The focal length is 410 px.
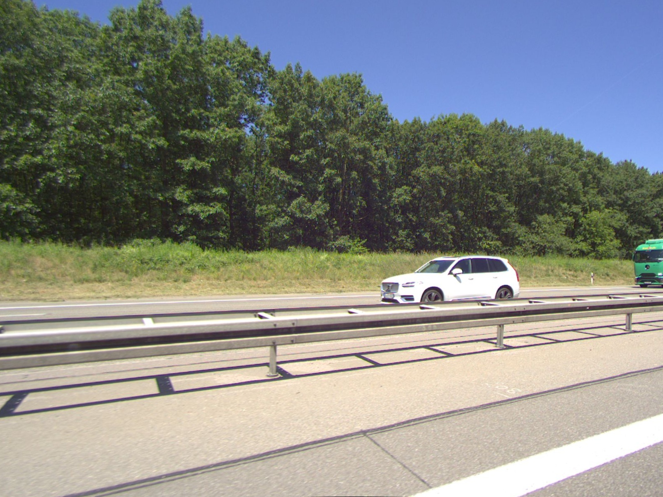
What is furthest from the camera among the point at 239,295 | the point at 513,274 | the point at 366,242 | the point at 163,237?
the point at 366,242

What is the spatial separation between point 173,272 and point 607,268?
4488 cm

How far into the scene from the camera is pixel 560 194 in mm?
58281

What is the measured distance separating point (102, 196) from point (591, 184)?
66.4m

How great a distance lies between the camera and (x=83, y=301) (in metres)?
16.6

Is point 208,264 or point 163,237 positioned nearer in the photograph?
point 208,264

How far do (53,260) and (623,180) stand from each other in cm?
8018

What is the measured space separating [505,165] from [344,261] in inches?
1390

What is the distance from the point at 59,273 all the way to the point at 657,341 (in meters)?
24.8

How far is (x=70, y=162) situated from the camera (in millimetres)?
33413

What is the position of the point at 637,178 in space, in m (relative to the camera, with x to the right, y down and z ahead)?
(53.30, -11.80, 67.74)

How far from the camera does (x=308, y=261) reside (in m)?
29.1

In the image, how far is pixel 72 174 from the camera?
93.5ft

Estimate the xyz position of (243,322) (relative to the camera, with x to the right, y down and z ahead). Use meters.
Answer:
(-0.95, 0.78, 4.54)

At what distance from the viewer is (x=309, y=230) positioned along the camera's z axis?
4488 cm

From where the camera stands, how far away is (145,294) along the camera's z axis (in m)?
20.9

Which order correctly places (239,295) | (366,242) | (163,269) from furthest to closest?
(366,242)
(163,269)
(239,295)

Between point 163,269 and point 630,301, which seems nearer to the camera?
point 630,301

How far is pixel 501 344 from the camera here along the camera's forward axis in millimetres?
6728

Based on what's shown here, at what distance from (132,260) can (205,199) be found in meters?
20.4

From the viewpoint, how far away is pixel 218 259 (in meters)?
26.3

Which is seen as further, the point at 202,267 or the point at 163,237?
the point at 163,237

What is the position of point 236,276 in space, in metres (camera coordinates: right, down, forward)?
(-5.74, 1.65, 25.26)
